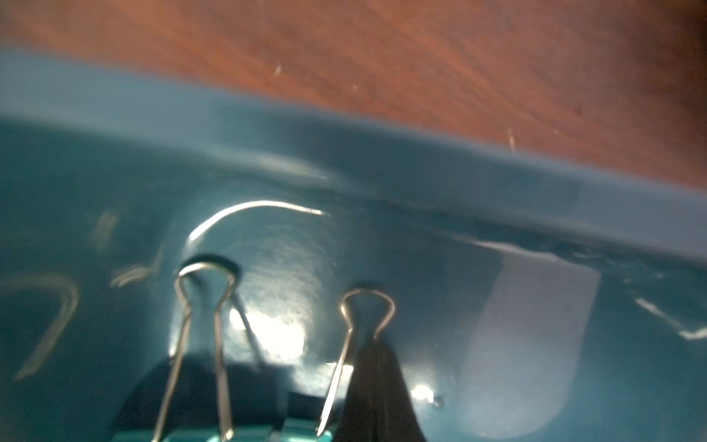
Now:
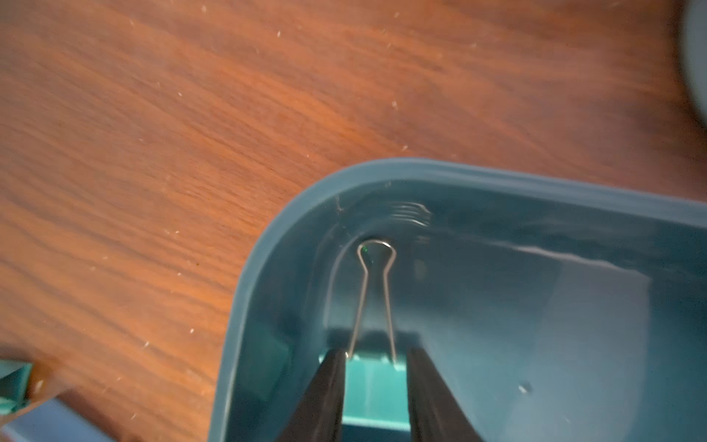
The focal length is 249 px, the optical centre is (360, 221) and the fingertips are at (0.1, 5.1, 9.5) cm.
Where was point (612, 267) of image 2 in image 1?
[560, 261]
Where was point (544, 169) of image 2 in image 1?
[487, 113]
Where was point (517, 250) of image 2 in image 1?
[443, 237]
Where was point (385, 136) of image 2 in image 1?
[245, 49]
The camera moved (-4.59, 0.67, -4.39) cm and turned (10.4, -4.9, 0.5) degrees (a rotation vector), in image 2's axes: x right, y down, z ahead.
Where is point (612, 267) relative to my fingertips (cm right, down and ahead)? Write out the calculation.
Match in image 1: (560, 261)
Lens distortion: small
Corrected for the turn = (560, 261) rotated by (-10.4, 4.9, -0.5) degrees = (610, 313)
Shift in y = 313 - 267 = 46 px
Pixels from centre = 313 - 221 = 92 px
Depth = (focal length × move down - pixels from centre × move ahead) / shift = (249 × 0.67 - 92 × (-4.39)) / 46 = (166.83 - (-403.88)) / 46 = 570.71 / 46 = 12.4 cm
Right of the camera ≈ 12.6 cm
Down from the camera ≈ 2.1 cm
Offset = (right, down, depth) - fingertips = (12.6, 2.1, 12.4) - (0.1, 5.1, 9.5) = (12.5, -3.0, 2.9) cm
Would the fingertips close on that exact spot? no
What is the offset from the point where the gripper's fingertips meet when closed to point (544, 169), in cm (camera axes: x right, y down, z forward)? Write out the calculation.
Match in image 1: (487, 113)
Lens distortion: small
Corrected for the turn = (487, 113) rotated by (-10.4, 4.9, -0.5) degrees = (506, 158)
Shift in x = 506 - 544 = -38 px
Pixels from centre = 506 - 360 = 146 px
Depth = (focal length × move right - pixels from centre × move ahead) / shift = (249 × (-4.59) - 146 × (-4.39)) / (-38) = (-1142.91 - (-640.94)) / (-38) = -501.97 / (-38) = 13.2 cm
Right of the camera = (x - centre x) × depth / focal length = (544 - 360) × 13.2 / 249 = 9.8 cm
Down from the camera = (y - centre y) × depth / focal length = (169 - 221) × 13.2 / 249 = -2.8 cm
Offset = (right, down, depth) - fingertips = (9.8, -2.8, 13.2) - (0.1, 5.1, 9.5) = (9.7, -7.9, 3.7) cm
Would the fingertips close on that exact spot? no
